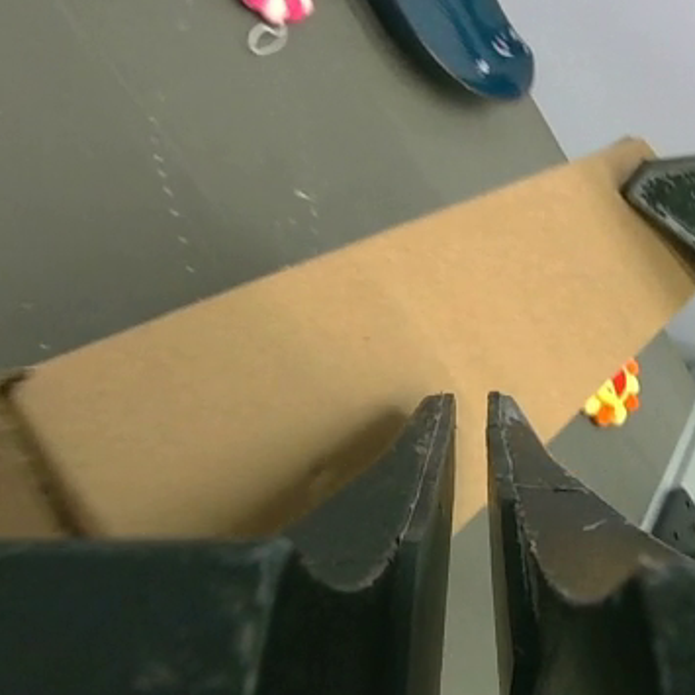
### The flower toy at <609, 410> doesn't move, so does the box at <212, 419> have to travel farther from the camera or closer to the camera to get to it?
farther

### As pictured, are the gripper fingers to the right or the left of the box at <212, 419>?
right

### Judging by the photo, is the box at <212, 419> more to the left or more to the right than the flower toy?
left

